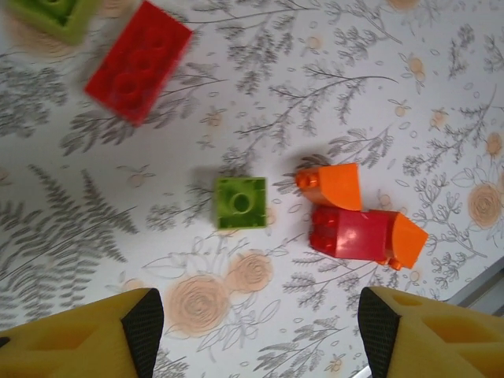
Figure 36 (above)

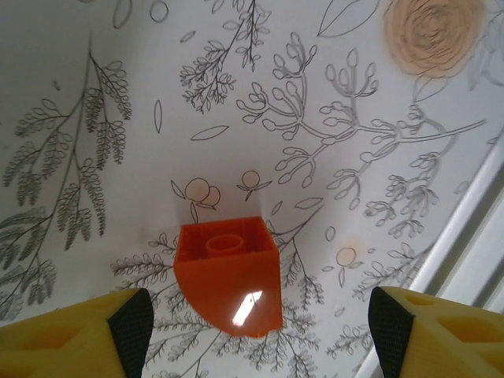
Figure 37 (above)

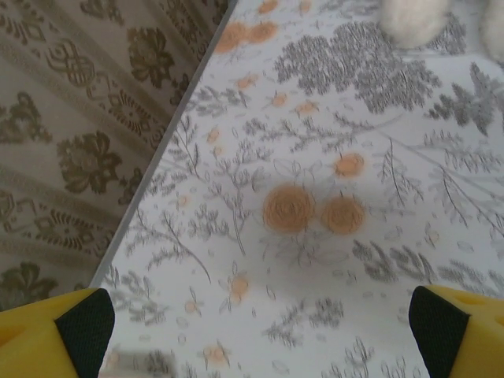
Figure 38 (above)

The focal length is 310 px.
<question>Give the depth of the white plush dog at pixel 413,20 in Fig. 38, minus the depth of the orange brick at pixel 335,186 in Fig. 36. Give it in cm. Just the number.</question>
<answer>3.0</answer>
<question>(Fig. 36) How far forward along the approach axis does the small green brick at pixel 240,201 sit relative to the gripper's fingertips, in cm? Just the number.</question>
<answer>9.8</answer>
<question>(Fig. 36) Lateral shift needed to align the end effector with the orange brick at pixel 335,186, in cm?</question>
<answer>5.0 to the right</answer>
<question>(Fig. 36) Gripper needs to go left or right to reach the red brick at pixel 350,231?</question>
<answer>right</answer>
